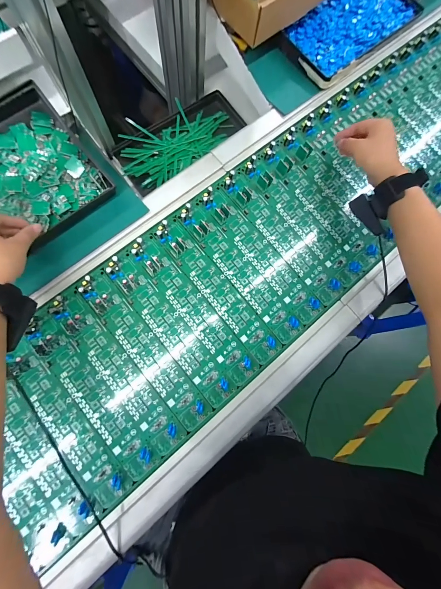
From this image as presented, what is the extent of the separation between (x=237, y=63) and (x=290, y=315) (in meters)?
0.467

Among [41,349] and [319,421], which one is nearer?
[41,349]

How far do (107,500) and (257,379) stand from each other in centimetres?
26.2

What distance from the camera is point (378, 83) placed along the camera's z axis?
1.627 feet

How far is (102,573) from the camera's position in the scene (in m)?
0.311

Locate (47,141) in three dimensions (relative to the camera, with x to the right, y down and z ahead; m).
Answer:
(-0.250, -0.221, 0.357)

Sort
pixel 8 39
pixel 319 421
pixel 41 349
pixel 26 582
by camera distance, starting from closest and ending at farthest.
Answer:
pixel 26 582 < pixel 41 349 < pixel 8 39 < pixel 319 421

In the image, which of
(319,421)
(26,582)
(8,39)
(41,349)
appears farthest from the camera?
(319,421)

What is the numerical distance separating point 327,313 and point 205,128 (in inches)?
18.38

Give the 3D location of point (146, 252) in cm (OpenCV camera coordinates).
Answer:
(-11.9, -6.8, 39.9)

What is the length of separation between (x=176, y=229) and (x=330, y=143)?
1.084ft

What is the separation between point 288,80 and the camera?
0.473 metres

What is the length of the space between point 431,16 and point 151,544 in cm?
117.5

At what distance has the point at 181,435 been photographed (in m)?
0.359

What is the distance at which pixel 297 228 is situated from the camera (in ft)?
1.411

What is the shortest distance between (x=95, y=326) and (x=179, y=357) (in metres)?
0.135

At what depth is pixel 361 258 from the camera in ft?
1.418

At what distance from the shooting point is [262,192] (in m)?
0.435

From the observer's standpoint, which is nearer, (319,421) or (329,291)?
(329,291)

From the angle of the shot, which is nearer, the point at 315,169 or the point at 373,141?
the point at 373,141

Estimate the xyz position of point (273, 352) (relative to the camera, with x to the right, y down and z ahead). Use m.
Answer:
(0.084, 0.092, 0.391)

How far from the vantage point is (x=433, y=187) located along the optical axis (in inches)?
18.49

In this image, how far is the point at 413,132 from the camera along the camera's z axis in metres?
0.490
